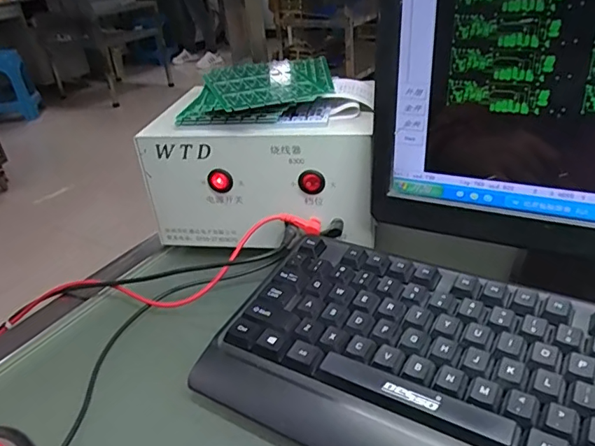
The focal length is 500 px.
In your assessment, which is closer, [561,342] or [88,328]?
[561,342]

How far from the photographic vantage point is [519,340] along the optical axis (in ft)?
0.982

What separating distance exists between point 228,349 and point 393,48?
9.14 inches

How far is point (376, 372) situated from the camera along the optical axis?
11.63 inches

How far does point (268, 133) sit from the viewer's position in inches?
15.70

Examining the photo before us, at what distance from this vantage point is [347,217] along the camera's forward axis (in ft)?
1.409

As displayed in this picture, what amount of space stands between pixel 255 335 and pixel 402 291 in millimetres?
105

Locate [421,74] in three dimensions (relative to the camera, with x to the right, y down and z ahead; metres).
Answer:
(0.083, -0.100, 0.337)

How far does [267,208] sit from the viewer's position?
465 mm

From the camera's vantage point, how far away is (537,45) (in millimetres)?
300

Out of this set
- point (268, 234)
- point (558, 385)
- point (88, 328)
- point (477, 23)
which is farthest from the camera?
point (268, 234)

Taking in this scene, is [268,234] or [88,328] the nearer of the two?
[88,328]

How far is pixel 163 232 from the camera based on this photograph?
467 millimetres

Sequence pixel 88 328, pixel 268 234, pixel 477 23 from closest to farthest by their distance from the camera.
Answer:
pixel 477 23 → pixel 88 328 → pixel 268 234

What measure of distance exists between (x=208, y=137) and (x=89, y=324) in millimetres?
181

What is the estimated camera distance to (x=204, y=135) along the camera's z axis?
0.417 metres

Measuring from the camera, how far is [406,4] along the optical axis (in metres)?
0.329

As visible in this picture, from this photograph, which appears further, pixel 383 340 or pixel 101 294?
pixel 101 294

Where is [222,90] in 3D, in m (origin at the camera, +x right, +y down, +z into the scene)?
(-0.065, -0.116, 0.436)

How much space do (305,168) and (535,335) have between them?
20.8cm

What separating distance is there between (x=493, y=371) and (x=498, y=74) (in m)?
0.182

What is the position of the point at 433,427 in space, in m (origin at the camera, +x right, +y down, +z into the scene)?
(0.073, 0.110, 0.268)

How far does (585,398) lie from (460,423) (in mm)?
67
